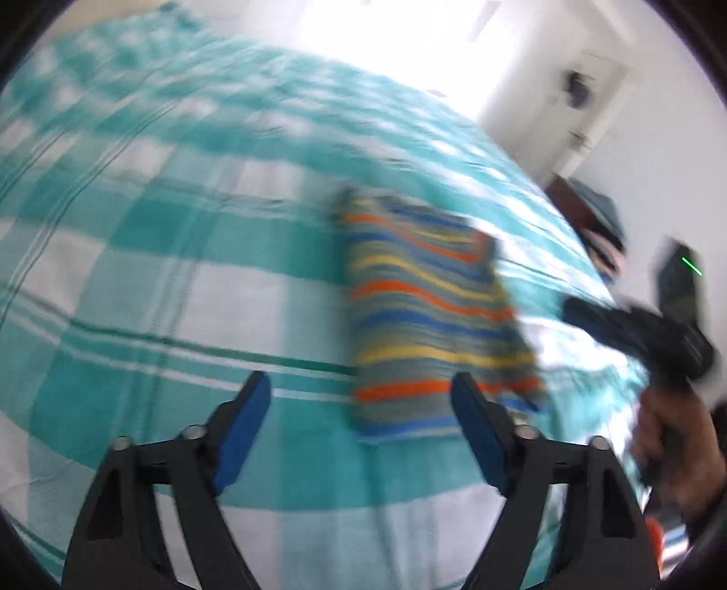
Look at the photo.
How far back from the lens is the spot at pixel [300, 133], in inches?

Maybe 15.3 inches.

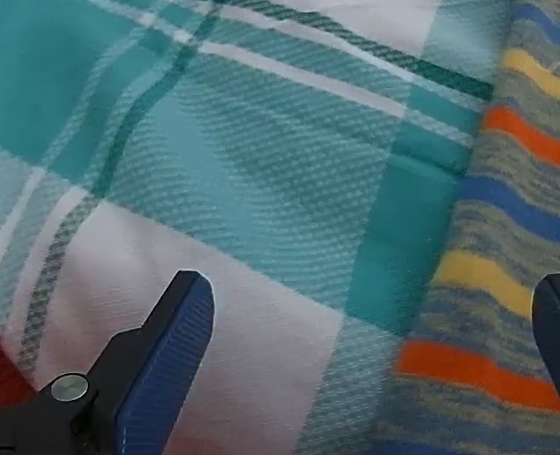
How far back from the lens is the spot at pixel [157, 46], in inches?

Maybe 7.1 inches.

